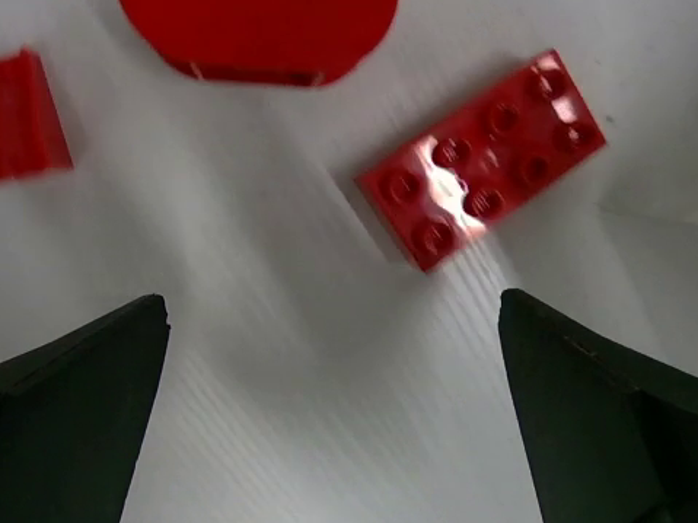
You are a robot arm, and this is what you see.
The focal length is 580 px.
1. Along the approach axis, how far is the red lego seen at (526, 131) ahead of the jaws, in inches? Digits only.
1.5
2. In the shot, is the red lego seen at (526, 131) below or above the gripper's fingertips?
Above
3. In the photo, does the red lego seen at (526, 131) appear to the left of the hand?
No
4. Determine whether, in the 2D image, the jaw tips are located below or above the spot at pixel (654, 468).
Above
